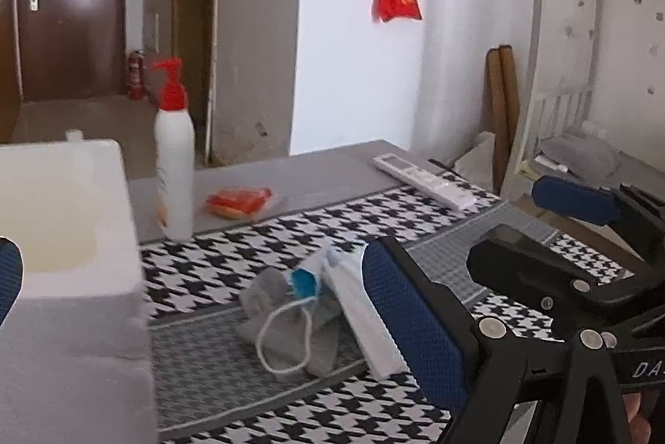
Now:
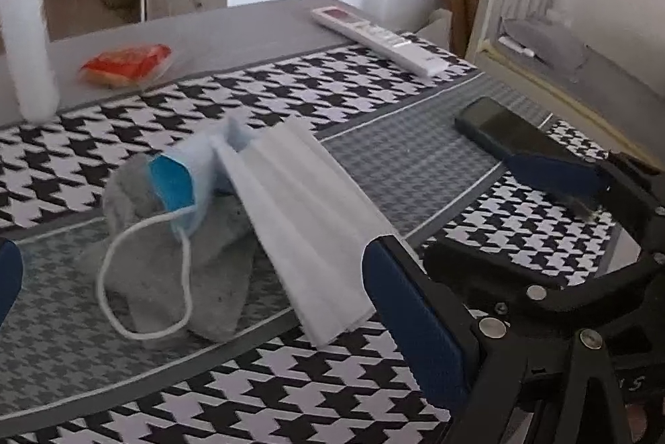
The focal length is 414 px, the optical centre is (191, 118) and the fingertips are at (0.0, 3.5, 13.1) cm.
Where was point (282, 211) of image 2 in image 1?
[359, 303]
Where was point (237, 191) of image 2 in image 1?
[333, 290]
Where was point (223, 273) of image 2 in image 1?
[323, 339]
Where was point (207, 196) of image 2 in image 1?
[319, 292]
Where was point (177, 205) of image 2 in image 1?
[305, 296]
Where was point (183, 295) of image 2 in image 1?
[305, 347]
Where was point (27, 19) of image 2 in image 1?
[183, 170]
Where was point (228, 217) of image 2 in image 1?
[325, 306]
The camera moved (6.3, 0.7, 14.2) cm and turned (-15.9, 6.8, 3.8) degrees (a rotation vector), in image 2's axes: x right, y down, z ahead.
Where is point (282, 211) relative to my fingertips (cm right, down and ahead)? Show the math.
Same point in image 1: (359, 303)
Lens distortion: too large to triangulate
Estimated depth ≈ 21.1 cm
Right of the camera ≈ 4.8 cm
Down from the camera ≈ 4.9 cm
Offset = (right, down, depth) - fingertips = (4.8, 4.9, 21.1) - (0.0, 3.5, 13.1) = (4.8, 1.4, 8.0) cm
Between the fingers? no
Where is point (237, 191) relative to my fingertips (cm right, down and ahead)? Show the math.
Same point in image 1: (333, 290)
Lens distortion: too large to triangulate
Estimated depth ≈ 19.2 cm
Right of the camera = (x - centre x) × depth / focal length = (237 - 191) × 19.2 / 414 = 2.1 cm
Down from the camera = (y - centre y) × depth / focal length = (191 - 118) × 19.2 / 414 = 3.4 cm
Offset = (right, down, depth) - fingertips = (2.1, 3.4, 19.2) - (0.0, 3.5, 13.1) = (2.1, -0.1, 6.1) cm
Between the fingers? no
